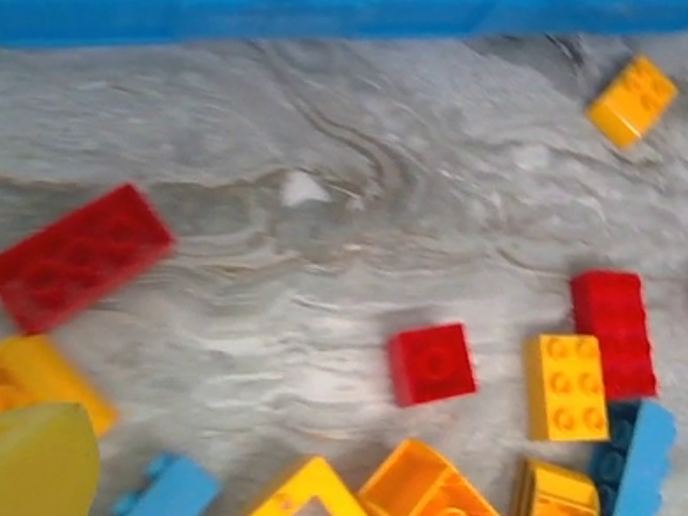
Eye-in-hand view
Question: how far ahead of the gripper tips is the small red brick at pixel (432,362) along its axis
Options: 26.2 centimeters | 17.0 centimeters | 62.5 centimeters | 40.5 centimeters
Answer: 17.0 centimeters

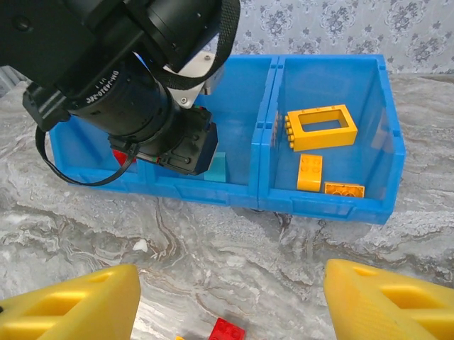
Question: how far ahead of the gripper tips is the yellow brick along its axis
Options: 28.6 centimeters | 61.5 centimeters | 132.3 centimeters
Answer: 28.6 centimeters

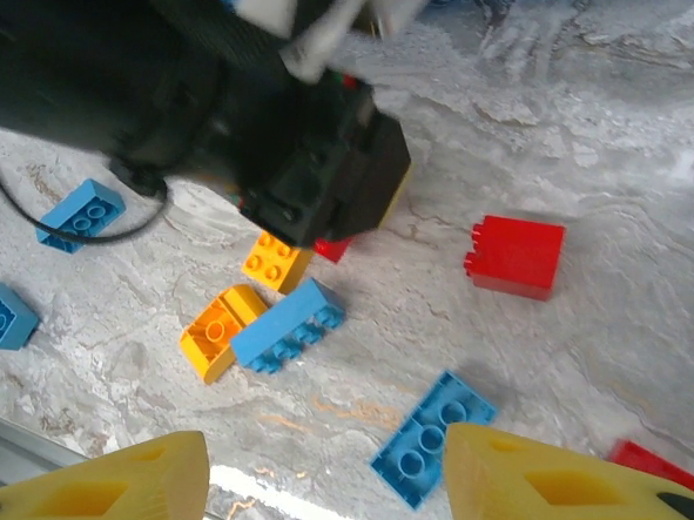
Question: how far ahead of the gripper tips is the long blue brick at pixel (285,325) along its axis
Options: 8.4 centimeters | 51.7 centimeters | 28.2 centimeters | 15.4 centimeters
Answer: 15.4 centimeters

